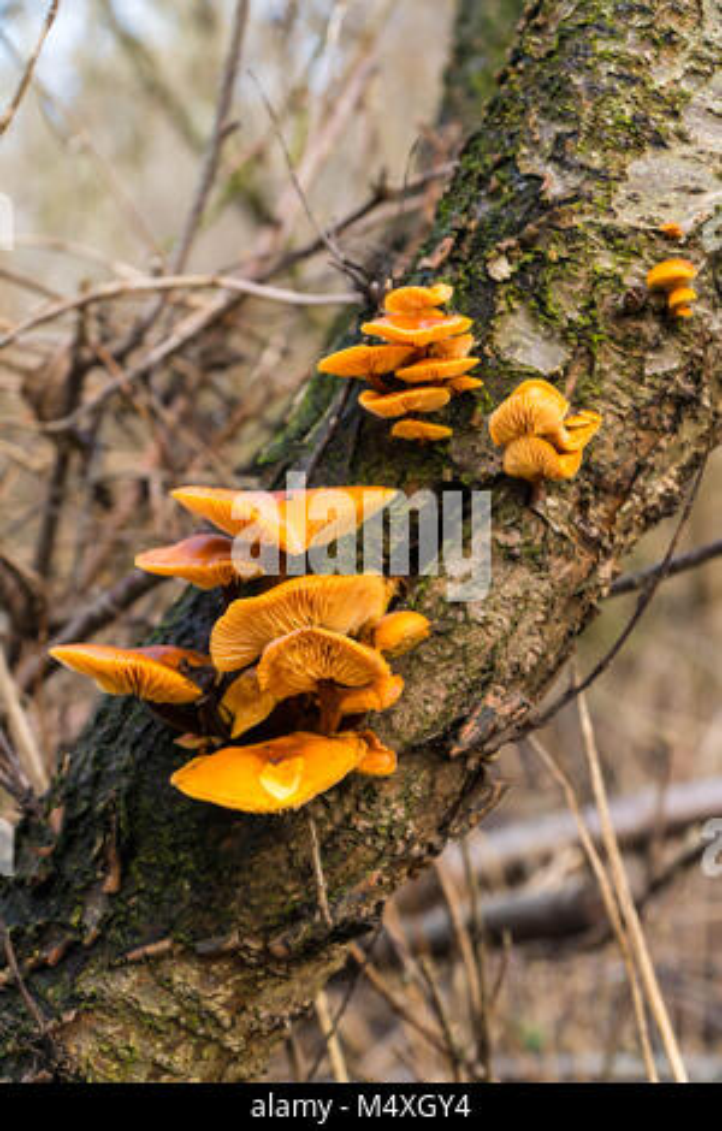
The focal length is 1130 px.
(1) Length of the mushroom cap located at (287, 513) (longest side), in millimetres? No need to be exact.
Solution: 49 millimeters
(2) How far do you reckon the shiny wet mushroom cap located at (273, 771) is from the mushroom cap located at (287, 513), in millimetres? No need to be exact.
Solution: 60 millimeters
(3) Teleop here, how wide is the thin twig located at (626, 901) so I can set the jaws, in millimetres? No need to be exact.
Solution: 3 millimeters
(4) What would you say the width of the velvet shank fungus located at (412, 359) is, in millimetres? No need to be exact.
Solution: 40 millimeters
